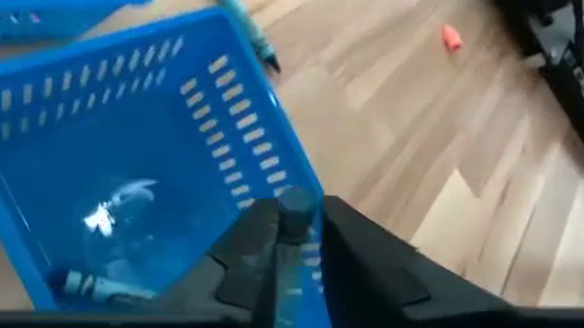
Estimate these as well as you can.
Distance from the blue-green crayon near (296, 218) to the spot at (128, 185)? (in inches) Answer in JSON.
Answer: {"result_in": 5.0}
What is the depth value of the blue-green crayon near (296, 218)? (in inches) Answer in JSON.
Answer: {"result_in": 3.9}
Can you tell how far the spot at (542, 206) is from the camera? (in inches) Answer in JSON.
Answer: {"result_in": 16.5}
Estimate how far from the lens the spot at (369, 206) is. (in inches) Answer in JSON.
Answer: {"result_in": 11.5}
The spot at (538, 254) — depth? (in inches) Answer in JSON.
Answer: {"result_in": 15.7}
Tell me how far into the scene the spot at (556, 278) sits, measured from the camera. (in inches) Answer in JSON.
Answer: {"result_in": 16.0}
